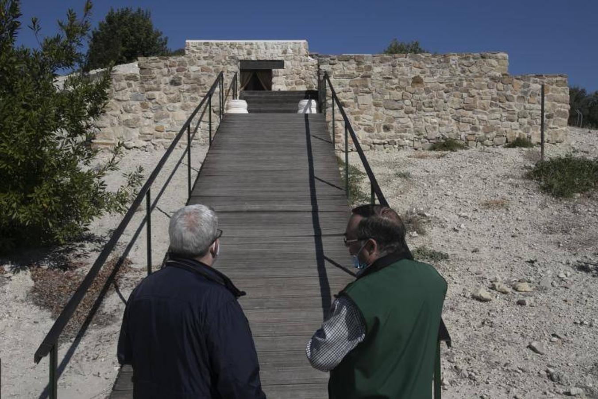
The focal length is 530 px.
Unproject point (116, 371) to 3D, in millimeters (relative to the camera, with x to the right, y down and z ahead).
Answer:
(-1489, 1401, 4352)

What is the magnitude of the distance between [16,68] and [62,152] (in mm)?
1012

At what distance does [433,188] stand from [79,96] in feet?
17.8

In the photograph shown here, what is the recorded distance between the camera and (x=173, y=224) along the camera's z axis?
6.97 feet

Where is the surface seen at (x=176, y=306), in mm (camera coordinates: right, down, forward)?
(-436, 380, 1906)

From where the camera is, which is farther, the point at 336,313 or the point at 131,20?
the point at 131,20

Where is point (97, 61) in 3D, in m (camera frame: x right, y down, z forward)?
(-8.72, -5.97, 23.12)

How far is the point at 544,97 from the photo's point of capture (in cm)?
1094

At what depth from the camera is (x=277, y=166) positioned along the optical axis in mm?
6555

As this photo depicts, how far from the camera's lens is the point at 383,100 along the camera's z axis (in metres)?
10.9

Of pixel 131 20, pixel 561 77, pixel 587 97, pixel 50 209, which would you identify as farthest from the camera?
pixel 587 97

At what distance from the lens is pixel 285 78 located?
1515 centimetres

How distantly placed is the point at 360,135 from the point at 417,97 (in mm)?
1421

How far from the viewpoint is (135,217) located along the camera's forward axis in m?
7.72

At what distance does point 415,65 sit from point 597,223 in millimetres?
5071

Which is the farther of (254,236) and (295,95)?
(295,95)

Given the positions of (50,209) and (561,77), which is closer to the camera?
(50,209)

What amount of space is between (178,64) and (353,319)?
9872mm

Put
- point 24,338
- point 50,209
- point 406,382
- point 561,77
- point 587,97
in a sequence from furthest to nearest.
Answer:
point 587,97 → point 561,77 → point 50,209 → point 24,338 → point 406,382

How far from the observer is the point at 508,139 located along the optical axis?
11.1 meters

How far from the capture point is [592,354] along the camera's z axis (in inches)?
174

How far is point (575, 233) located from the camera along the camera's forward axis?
693 cm

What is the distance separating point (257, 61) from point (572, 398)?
481 inches
